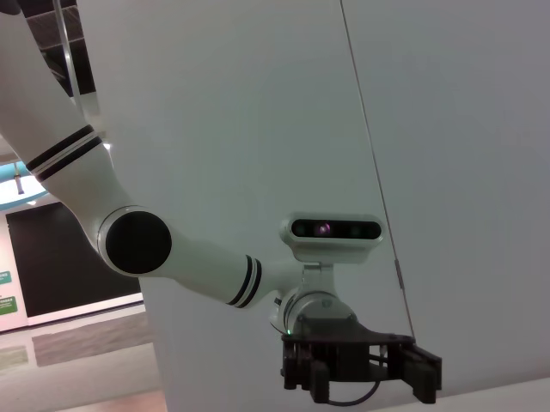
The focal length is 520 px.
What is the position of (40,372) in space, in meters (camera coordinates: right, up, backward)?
(-1.358, -0.939, -2.972)

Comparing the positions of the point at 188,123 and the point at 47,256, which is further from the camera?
the point at 47,256

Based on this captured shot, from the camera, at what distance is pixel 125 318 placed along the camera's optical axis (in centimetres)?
337.2

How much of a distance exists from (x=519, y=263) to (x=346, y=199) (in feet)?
0.880

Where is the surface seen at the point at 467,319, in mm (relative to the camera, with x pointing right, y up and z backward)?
(278, -168, -781)

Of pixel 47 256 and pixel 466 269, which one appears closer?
pixel 466 269

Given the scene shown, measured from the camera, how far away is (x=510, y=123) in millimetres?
756

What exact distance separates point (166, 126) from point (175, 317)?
29.1cm

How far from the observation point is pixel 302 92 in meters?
0.769

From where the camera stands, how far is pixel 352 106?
766mm

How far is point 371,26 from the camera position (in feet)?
2.497

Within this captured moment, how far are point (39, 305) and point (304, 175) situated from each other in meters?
3.456

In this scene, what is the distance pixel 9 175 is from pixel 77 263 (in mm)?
762

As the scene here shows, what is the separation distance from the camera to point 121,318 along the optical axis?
10.995 feet

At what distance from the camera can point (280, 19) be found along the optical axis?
76.7cm

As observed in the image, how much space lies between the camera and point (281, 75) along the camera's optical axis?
77.0 cm

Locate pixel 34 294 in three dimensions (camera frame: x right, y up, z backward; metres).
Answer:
(-1.721, -0.614, -3.675)

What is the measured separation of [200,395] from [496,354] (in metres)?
0.449

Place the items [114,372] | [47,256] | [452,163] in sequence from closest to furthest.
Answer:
[452,163] → [114,372] → [47,256]

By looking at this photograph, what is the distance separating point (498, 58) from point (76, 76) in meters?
3.033

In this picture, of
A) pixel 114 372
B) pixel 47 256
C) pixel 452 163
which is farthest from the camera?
pixel 47 256

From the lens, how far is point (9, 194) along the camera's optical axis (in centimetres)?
340.6

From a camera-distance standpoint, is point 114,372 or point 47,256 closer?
point 114,372
